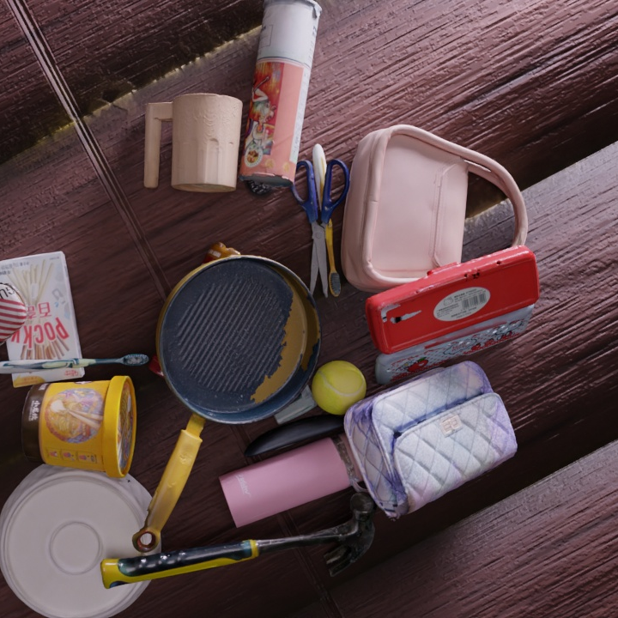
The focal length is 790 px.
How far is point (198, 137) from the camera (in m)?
0.91
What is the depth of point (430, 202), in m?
0.91
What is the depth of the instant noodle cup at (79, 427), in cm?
92.7
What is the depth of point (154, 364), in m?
0.93
